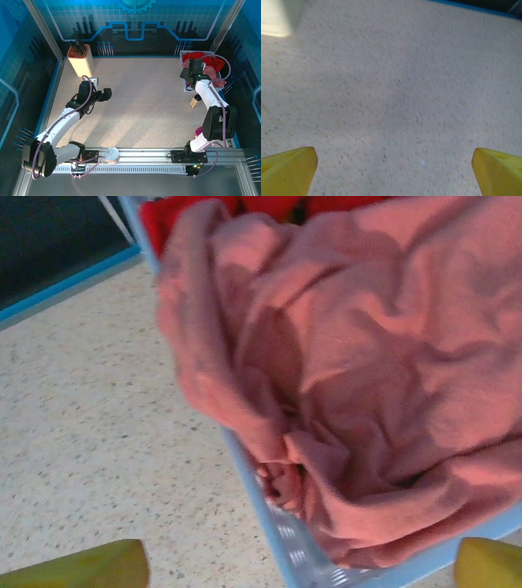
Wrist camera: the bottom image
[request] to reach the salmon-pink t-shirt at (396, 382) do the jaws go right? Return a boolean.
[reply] true
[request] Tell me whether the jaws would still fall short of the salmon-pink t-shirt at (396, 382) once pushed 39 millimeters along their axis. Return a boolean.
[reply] true
